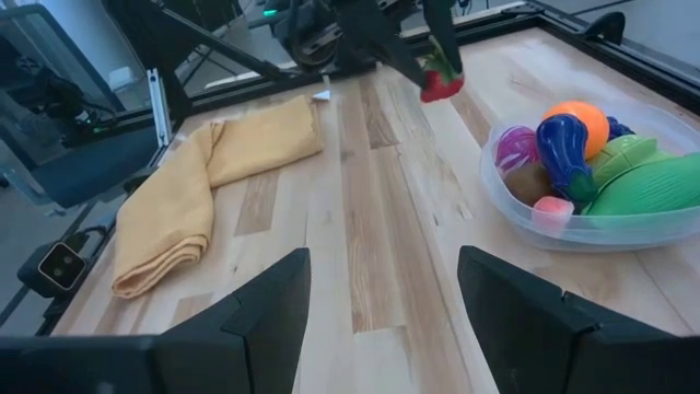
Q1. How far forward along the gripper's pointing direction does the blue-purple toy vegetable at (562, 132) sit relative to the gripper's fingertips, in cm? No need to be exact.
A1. 18

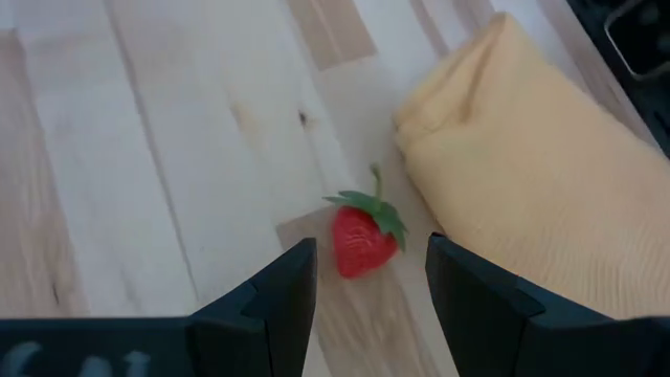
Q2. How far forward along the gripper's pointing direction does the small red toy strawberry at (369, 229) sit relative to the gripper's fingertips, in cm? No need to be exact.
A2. 3

